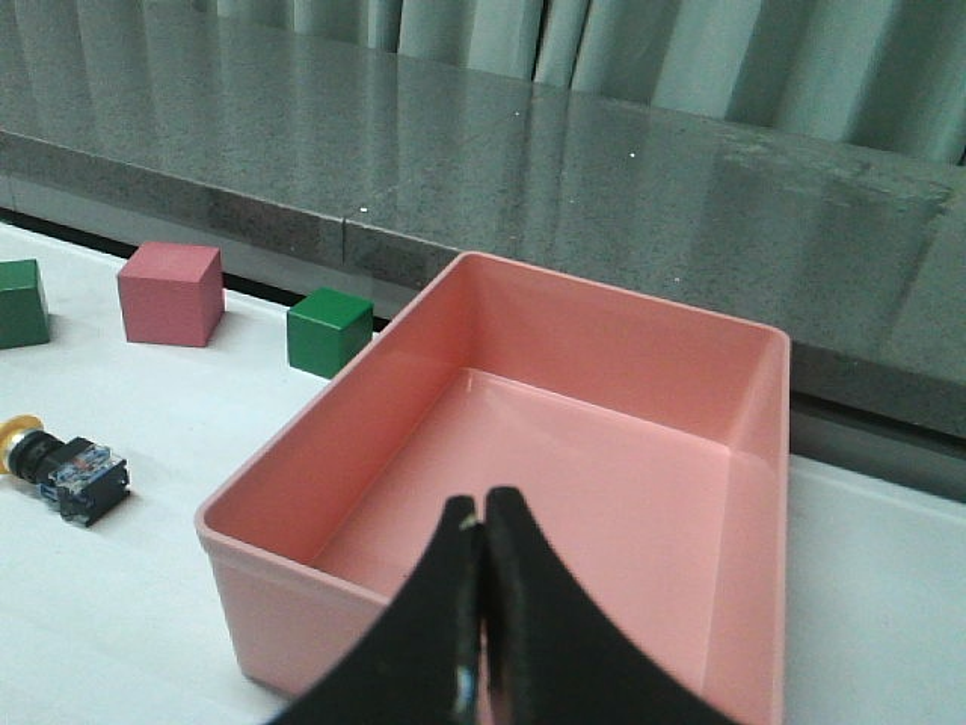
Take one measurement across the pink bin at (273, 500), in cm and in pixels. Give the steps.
True span ≈ 25.8 cm
Edges: (244, 466), (786, 499)
Apparent span = sqrt((786 - 244)^2 + (499 - 466)^2) = 543 px
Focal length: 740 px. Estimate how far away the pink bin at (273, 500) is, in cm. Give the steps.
Depth = focal length * true span / apparent span = 740 * 25.8 / 543 = 35.2 cm
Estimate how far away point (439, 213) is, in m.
0.635
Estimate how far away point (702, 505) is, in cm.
49.4
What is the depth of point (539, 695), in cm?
6.4
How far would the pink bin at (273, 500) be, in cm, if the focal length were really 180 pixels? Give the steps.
Depth = focal length * true span / apparent span = 180 * 25.8 / 543 = 8.6 cm
